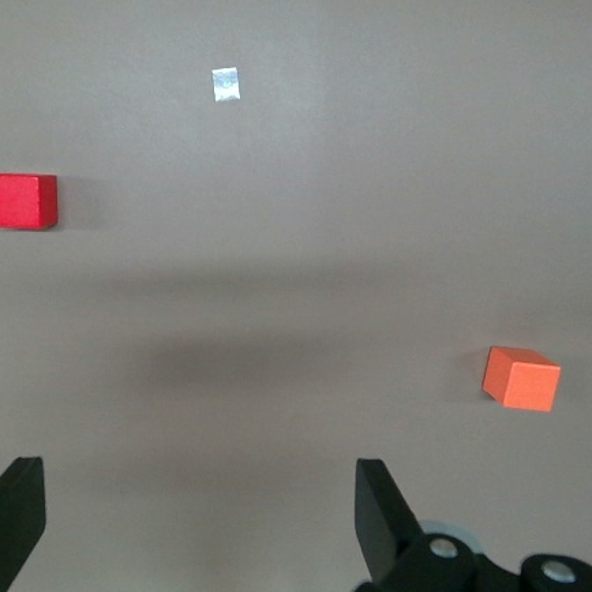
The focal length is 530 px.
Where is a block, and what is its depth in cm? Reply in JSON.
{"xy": [523, 377], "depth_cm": 52.5}
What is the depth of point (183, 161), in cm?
52.7
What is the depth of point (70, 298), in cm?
55.3
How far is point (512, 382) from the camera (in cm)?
52.6
